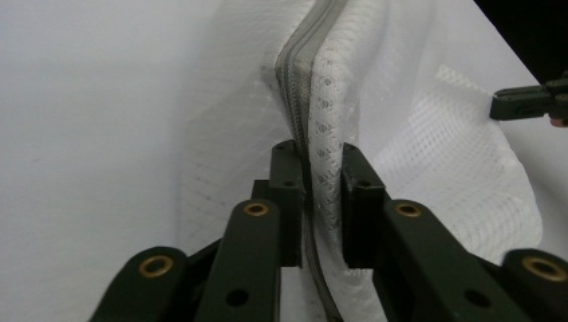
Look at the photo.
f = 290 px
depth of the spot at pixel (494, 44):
476 mm
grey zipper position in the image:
(302, 87)
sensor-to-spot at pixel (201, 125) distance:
175 mm
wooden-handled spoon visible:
no
